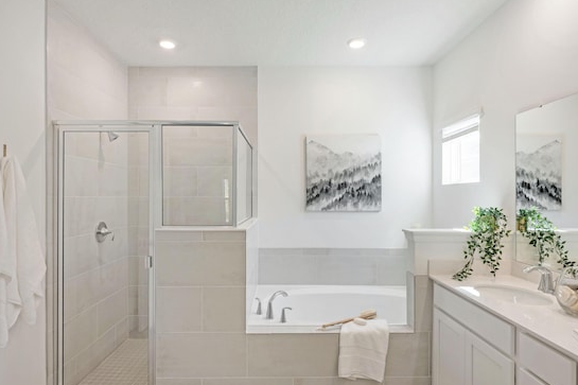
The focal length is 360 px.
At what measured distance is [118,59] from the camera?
332 centimetres

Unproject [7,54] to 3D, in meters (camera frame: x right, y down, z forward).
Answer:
(-1.54, -0.75, 2.02)

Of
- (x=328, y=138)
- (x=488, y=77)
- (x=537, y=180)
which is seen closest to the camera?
(x=537, y=180)

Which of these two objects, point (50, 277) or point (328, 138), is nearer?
point (50, 277)

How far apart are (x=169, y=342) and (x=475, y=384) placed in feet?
5.78

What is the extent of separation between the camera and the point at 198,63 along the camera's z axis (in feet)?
11.3

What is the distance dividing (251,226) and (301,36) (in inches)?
60.0

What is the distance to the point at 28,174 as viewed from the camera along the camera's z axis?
2166mm

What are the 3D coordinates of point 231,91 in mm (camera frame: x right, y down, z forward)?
(-553, -972, 3531)

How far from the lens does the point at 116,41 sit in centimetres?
299

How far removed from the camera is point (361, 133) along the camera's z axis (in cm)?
347

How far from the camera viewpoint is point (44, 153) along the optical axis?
2310 mm

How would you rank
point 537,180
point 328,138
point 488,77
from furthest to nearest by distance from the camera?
point 328,138 > point 488,77 > point 537,180

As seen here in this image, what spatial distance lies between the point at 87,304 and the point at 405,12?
115 inches

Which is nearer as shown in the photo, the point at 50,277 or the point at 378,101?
the point at 50,277

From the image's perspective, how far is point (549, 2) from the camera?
200 cm

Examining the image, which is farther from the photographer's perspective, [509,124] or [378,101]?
[378,101]

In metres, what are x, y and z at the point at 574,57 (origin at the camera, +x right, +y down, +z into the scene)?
(1.45, -0.69, 1.85)

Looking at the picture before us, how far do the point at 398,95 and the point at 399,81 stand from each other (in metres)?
0.14

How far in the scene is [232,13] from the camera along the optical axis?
252cm

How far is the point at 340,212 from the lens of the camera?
3.44 meters

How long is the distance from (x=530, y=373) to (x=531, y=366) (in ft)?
0.12

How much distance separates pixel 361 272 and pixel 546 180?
1794mm
